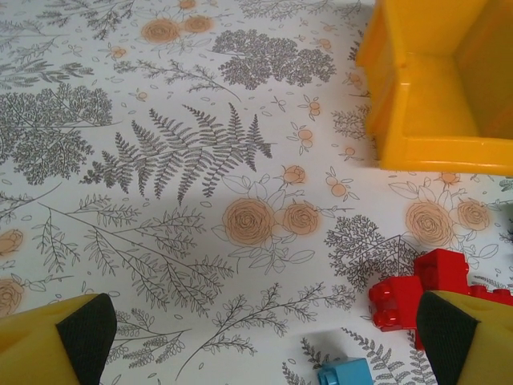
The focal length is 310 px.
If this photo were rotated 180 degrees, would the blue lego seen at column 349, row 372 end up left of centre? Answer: yes
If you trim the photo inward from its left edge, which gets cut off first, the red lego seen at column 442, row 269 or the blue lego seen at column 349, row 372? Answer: the blue lego
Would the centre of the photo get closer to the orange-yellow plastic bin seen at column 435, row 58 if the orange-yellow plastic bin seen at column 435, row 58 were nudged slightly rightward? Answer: no
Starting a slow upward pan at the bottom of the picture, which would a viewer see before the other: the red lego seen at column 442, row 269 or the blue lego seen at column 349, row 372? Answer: the blue lego
